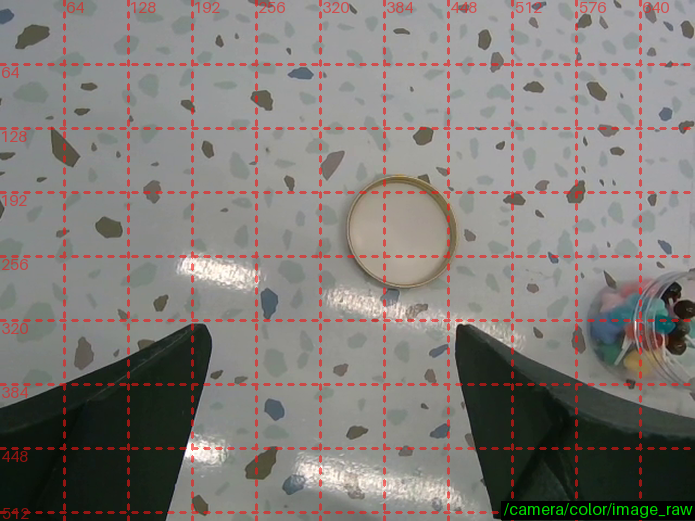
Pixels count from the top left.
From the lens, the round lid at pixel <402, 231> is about 32.6cm away.
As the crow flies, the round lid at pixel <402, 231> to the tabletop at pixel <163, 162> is 18.4cm.
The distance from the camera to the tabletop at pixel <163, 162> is 30.8cm.
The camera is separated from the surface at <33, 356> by 27.3cm.
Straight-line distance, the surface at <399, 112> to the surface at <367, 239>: 11.1cm.
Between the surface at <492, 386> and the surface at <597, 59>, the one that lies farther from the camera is the surface at <597, 59>.
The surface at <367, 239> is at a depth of 32.1cm.
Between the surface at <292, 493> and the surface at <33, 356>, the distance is 19.3cm.
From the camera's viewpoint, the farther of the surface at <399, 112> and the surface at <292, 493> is the surface at <399, 112>.
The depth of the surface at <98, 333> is 28.2cm.
